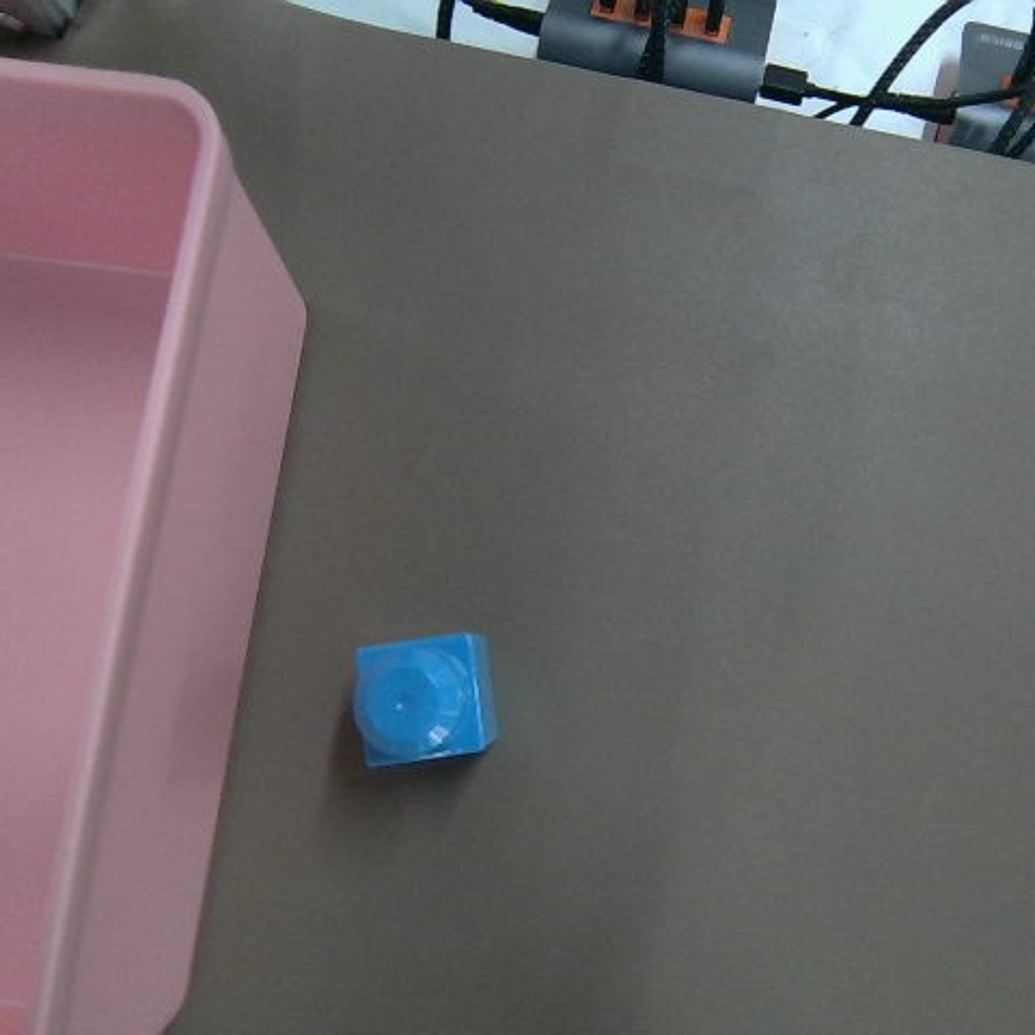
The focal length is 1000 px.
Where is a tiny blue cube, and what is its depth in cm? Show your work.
Position in the image: (425, 701)
Edges: (415, 642), (431, 757)
Apparent size = √((431 - 415)² + (757 - 642)²) = 116 px
Physical size ≈ 2.9 cm
Distance = focal length × physical size / apparent size = 1000 × 2.9 / 116 = 25.0 cm
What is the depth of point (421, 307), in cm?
31.8
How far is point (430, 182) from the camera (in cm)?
32.4
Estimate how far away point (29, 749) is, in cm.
29.3
